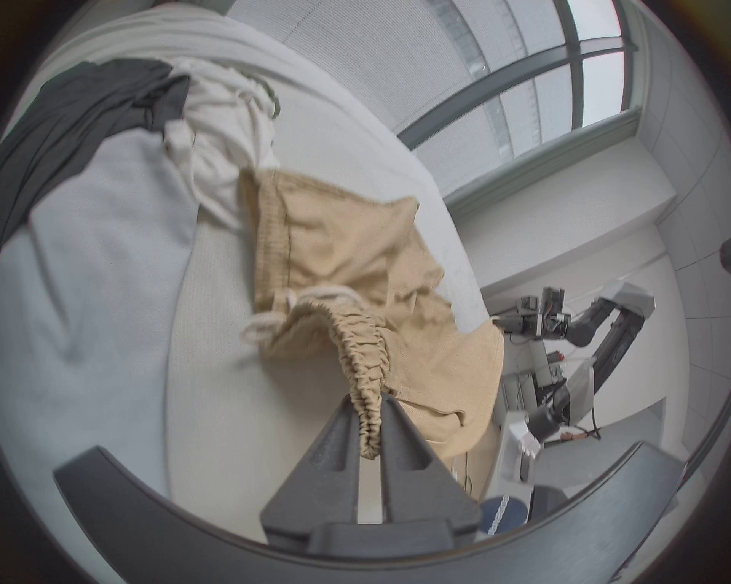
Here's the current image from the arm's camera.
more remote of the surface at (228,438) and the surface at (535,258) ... The surface at (535,258).
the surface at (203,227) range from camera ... 13.4 centimetres.
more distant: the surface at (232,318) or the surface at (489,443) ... The surface at (489,443).
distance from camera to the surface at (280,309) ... 14.3 centimetres.
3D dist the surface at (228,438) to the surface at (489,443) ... 266.8 centimetres.
